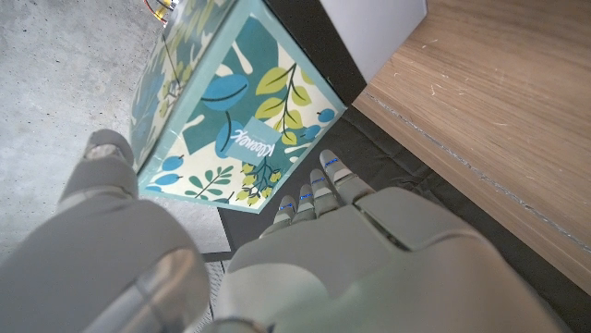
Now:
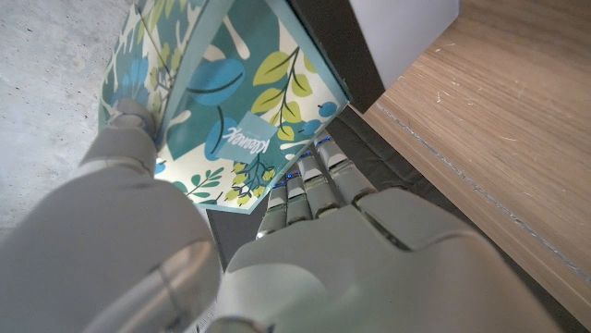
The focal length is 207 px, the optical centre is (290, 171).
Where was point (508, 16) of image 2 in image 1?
[476, 12]
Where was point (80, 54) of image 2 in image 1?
[101, 78]
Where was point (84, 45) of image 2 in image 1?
[104, 70]
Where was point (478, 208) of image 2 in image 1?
[489, 198]
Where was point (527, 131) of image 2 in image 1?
[515, 115]
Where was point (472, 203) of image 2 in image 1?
[482, 193]
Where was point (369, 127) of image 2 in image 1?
[375, 124]
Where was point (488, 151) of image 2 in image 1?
[486, 138]
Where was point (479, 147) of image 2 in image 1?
[477, 135]
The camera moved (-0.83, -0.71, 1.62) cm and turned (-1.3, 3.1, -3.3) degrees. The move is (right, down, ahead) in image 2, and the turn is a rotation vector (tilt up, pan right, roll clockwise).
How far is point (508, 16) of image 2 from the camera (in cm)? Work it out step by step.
Match in image 1: (476, 12)
Lens distortion: small, but non-square pixels can throw off triangulation
Depth by eye ≈ 11.2 cm
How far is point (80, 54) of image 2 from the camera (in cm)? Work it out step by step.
Match in image 1: (101, 78)
Lens distortion: small, but non-square pixels can throw off triangulation
Depth by eye ≈ 67.9 cm
